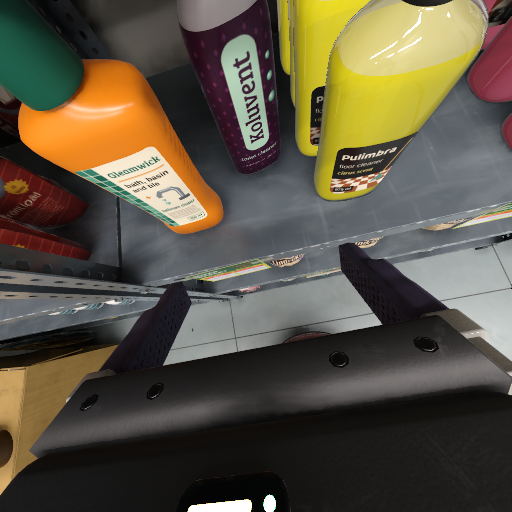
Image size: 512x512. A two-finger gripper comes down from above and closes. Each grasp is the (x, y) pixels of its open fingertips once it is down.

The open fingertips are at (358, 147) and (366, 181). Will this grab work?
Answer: Yes

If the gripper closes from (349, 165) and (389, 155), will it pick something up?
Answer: No

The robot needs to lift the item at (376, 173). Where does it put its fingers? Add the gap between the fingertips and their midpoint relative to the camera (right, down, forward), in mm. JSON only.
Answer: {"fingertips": [[328, 167], [414, 149]], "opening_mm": 89, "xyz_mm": [124, -106, 232]}

